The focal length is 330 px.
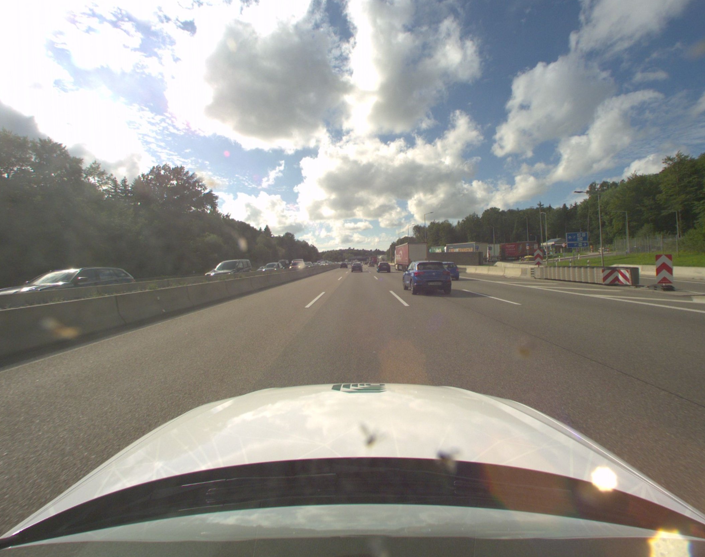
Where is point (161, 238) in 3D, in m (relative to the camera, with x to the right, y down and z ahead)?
(-39.20, -8.29, 66.42)

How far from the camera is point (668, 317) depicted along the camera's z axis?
804cm

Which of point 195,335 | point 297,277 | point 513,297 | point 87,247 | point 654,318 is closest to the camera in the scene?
point 195,335

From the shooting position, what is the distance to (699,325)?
276 inches

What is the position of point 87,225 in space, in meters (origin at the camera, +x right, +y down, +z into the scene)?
(-38.89, -7.73, 47.58)

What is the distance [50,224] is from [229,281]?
4348 centimetres

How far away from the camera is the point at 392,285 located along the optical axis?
20711mm

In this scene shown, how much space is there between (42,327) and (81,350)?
51.0 inches

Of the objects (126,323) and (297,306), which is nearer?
(126,323)

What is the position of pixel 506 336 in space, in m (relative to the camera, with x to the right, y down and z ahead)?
(3.04, 1.12, 6.47)

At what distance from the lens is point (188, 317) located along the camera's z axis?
31.7ft

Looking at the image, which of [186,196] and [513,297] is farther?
[186,196]

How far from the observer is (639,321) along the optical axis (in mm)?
7610

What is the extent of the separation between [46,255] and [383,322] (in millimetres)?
54285

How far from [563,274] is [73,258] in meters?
59.1

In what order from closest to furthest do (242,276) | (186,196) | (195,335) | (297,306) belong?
1. (195,335)
2. (297,306)
3. (242,276)
4. (186,196)

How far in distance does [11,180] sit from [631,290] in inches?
2608

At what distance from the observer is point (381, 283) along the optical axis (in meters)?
23.5

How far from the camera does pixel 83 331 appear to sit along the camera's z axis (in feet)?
24.0

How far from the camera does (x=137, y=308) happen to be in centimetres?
924

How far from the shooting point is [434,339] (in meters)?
6.36

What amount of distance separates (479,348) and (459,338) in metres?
0.74

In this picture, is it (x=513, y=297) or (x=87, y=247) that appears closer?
(x=513, y=297)
